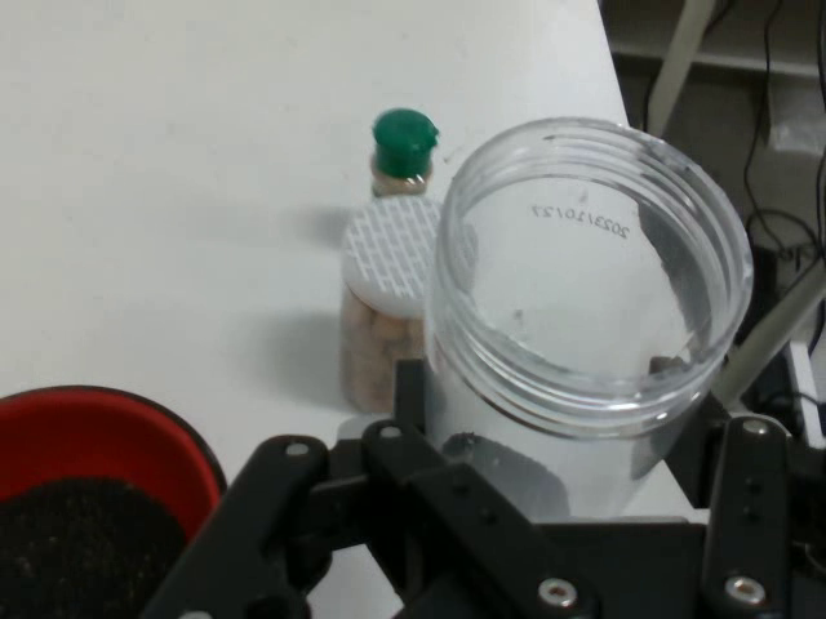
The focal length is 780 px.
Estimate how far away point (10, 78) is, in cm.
58.5
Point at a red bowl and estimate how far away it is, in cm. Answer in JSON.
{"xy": [61, 432], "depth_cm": 38.0}
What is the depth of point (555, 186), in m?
0.18
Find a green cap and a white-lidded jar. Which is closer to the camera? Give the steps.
Green cap: pixel (405, 134), depth ≈ 43.8 cm
White-lidded jar: pixel (391, 235), depth ≈ 37.1 cm
Compare the depths: 37.1 < 43.8
Answer: white-lidded jar
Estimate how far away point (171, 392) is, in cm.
44.4
